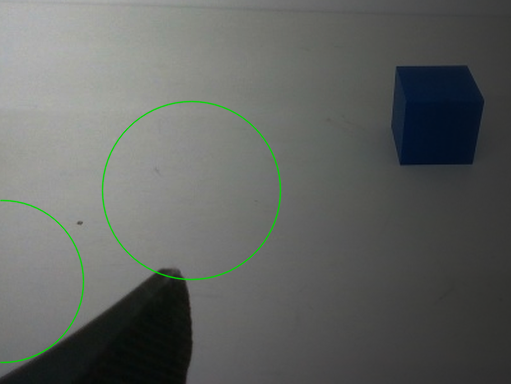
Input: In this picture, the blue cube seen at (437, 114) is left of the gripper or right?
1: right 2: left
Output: 1
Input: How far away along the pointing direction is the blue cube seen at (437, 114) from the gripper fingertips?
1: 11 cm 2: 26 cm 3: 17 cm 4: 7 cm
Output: 2
